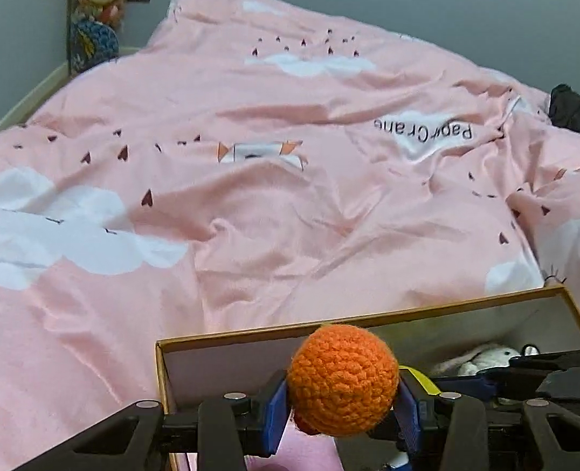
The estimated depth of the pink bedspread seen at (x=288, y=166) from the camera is 14.7 in.
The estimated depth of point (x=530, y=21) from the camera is 56.4 in.
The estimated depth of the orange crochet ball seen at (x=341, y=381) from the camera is 4.5 in.
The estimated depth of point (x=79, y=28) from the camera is 55.4 in.
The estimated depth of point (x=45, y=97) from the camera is 57.6 in.
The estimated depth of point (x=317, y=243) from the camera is 14.2 in.
